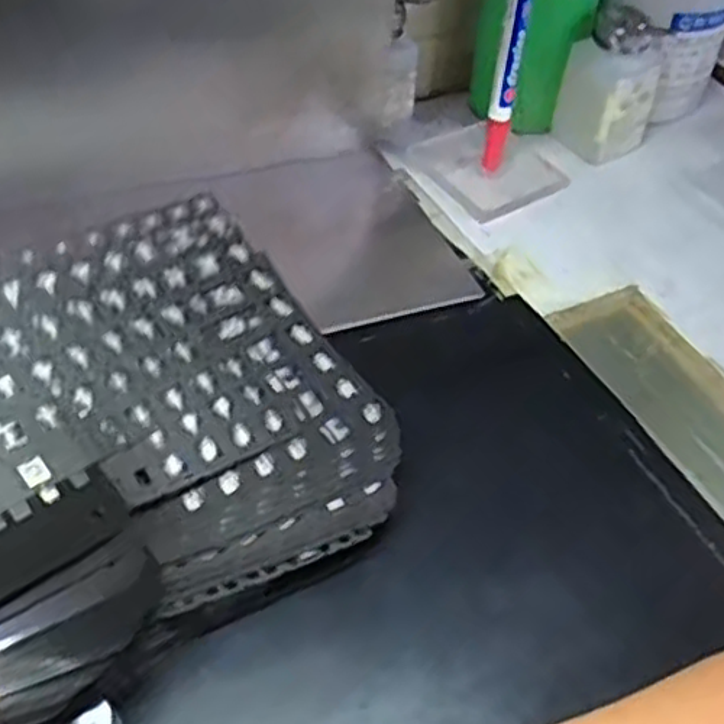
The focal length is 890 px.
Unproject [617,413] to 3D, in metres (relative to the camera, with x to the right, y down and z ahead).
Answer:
(0.147, 0.030, 0.513)

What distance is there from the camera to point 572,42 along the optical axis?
0.660m

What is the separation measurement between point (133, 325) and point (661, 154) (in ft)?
1.543

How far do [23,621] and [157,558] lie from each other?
0.203 feet

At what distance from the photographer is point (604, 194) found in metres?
0.661

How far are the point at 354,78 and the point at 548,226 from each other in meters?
0.179

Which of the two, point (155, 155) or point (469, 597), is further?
point (155, 155)

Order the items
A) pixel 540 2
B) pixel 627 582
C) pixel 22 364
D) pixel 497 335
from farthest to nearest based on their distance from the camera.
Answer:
pixel 540 2 > pixel 497 335 > pixel 627 582 > pixel 22 364

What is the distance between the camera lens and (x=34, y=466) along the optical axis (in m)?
0.370

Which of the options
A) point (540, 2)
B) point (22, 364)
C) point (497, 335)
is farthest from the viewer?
point (540, 2)

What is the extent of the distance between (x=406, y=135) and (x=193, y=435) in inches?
14.10

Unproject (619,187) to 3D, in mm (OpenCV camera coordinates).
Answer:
(195, -133, 669)

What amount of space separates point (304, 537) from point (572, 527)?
13.9cm

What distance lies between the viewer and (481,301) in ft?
1.866

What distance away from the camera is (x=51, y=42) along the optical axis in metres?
0.551

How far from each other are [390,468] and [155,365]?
0.405 ft

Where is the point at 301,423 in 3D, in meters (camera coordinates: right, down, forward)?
(-0.030, 0.030, 0.446)

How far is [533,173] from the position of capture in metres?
0.661

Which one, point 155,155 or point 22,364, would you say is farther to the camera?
point 155,155

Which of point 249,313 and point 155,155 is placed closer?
point 249,313

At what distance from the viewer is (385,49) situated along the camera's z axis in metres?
0.630

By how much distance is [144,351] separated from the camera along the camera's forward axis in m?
0.427

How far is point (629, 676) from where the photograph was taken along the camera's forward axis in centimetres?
39.8
